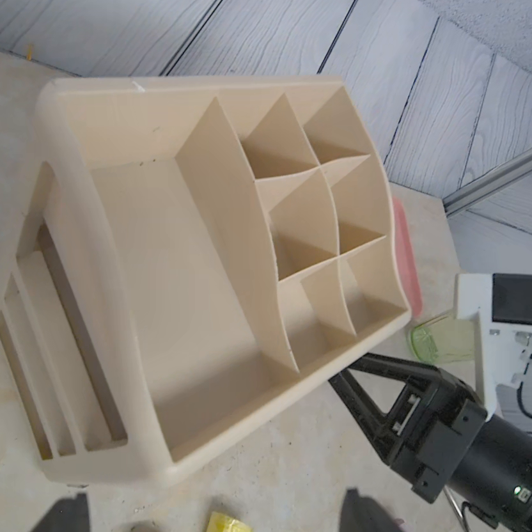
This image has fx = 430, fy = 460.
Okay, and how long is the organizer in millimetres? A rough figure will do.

Looks like 246 millimeters.

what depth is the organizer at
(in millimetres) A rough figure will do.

Close to 239 millimeters.

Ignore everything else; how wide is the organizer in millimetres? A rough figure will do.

My estimate is 170 millimeters.

